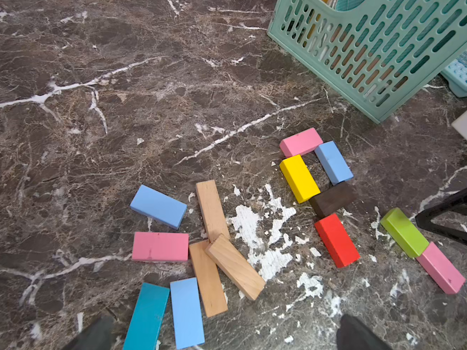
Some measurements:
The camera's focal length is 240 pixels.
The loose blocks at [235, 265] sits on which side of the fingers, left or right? Easy: right.
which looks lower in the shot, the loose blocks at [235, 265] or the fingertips In the shot, the fingertips appear lower than the loose blocks at [235, 265].
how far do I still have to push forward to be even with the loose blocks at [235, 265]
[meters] Around 0.140 meters forward.
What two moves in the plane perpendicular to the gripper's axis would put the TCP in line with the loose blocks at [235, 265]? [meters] You'd move 0.011 meters right and 0.098 meters down.
